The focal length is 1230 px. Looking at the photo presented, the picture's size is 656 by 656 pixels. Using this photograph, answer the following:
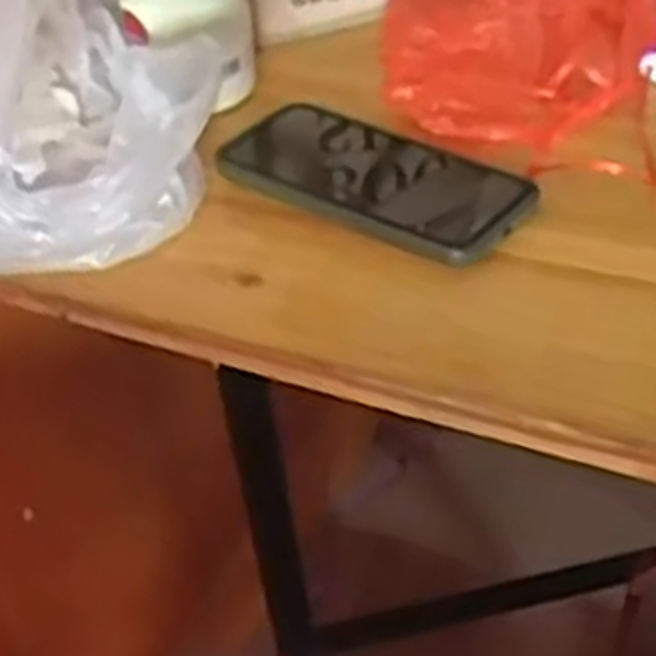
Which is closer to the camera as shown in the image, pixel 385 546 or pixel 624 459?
pixel 624 459

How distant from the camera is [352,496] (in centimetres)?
141.1

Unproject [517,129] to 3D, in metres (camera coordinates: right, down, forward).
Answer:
(0.105, -0.110, 0.684)

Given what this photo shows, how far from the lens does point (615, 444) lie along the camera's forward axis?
50.4 cm

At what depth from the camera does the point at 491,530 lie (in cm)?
138.6

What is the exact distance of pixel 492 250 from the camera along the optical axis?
607mm

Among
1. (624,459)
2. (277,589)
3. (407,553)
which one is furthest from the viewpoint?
(407,553)

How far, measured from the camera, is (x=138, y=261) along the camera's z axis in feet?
2.033

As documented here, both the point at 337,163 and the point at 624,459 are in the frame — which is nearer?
the point at 624,459

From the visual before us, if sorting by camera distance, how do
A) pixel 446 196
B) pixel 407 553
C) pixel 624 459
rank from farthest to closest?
pixel 407 553, pixel 446 196, pixel 624 459

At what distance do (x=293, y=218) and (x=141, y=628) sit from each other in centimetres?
55.5

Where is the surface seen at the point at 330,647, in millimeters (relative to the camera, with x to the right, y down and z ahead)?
(3, 296, 1126)

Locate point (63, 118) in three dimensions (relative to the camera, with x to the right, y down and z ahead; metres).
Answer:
(-0.145, -0.114, 0.673)

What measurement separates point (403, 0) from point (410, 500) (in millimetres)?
771

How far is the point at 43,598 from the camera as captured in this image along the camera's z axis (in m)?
0.956

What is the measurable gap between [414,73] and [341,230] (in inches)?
5.29

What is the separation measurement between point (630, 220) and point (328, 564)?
939mm

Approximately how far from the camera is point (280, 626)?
1.124m

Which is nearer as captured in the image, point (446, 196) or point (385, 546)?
point (446, 196)

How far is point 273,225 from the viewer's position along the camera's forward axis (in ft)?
2.107

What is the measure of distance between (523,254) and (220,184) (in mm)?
174

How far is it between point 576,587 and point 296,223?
65.1 centimetres

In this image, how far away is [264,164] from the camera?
2.838 ft
